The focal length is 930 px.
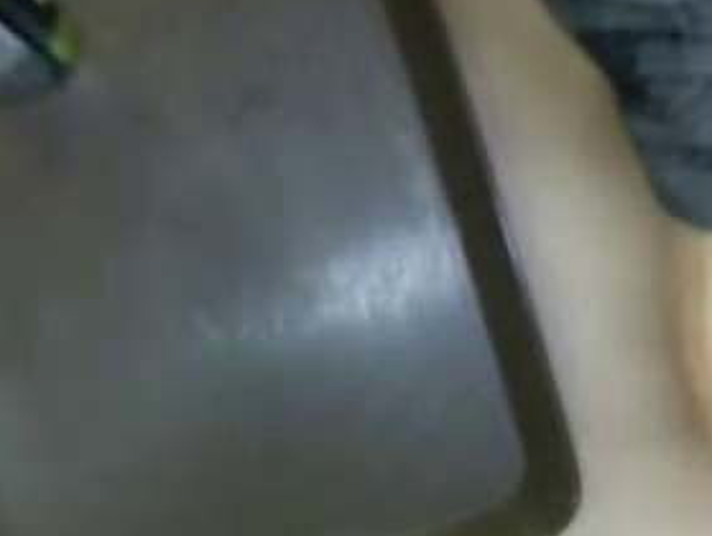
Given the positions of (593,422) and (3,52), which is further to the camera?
(593,422)

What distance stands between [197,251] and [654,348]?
222 millimetres

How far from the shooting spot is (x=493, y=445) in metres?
0.41

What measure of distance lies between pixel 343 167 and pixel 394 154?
23 millimetres

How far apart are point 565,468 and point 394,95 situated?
0.18 metres

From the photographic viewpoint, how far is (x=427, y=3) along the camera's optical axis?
393 mm

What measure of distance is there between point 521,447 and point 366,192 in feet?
0.45

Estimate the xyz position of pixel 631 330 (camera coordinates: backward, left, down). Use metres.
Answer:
(-0.434, -0.133, 0.028)

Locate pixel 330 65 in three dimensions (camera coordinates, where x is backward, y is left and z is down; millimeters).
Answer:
(-405, 11, -90)

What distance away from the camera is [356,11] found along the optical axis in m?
0.41

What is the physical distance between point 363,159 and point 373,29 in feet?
0.20

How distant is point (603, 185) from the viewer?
0.43m

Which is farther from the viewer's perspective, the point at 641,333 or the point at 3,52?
the point at 641,333

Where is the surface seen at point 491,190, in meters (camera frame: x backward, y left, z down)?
(-0.392, -0.058, -0.034)

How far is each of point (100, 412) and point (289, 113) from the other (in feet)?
0.51

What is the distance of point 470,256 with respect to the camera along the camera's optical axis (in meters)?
0.41

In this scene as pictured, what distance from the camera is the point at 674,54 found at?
30.7 cm

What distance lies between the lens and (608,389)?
1.422 feet

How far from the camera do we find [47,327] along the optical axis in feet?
1.29

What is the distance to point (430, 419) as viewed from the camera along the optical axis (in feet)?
1.35
